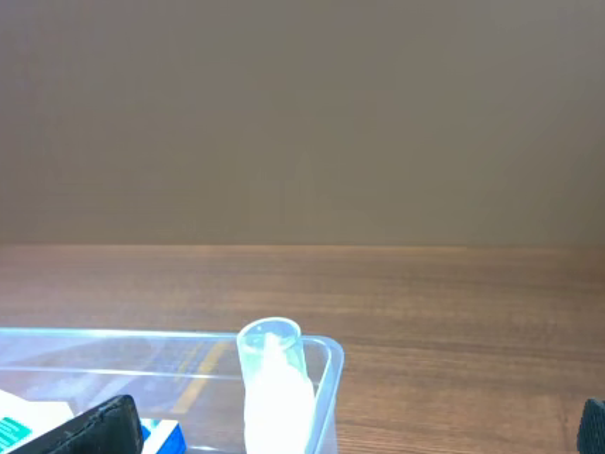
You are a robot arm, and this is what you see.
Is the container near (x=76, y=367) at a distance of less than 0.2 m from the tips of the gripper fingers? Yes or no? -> no
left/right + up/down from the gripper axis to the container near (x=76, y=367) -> left 0.209 m; down 0.135 m
